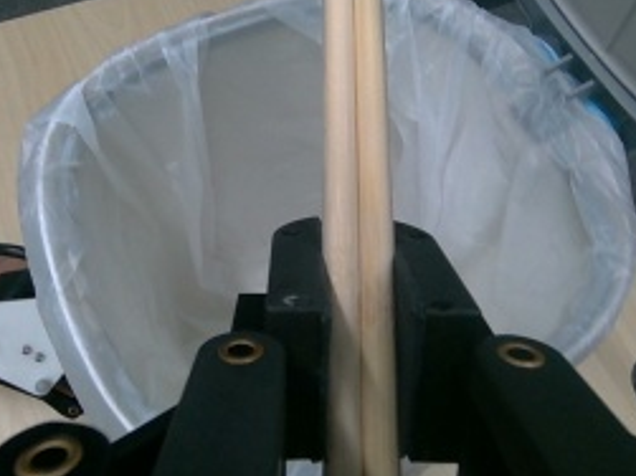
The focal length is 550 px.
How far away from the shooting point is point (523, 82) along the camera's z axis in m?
0.23

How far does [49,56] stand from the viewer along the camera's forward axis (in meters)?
0.50

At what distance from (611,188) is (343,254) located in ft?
0.52

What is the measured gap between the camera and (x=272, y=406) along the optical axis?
6.1cm

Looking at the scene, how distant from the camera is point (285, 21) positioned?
0.23 m

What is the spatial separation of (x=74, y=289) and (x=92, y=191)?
2.04 inches

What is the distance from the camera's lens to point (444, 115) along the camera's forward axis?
0.27 meters

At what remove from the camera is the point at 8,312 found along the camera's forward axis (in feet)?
0.82

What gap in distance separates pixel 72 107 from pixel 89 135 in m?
0.01

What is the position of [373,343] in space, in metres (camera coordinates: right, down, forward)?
(0.009, 0.016, 0.087)

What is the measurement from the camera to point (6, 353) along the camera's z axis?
9.87 inches

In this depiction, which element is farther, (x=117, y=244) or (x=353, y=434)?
(x=117, y=244)

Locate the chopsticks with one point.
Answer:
(353,72)

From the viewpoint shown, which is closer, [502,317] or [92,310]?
[92,310]

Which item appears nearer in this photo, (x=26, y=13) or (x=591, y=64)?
(x=591, y=64)

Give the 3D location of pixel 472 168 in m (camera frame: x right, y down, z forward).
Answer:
(0.074, -0.034, 0.267)

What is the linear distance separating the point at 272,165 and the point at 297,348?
27.5 centimetres

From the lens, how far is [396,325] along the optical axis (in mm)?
88
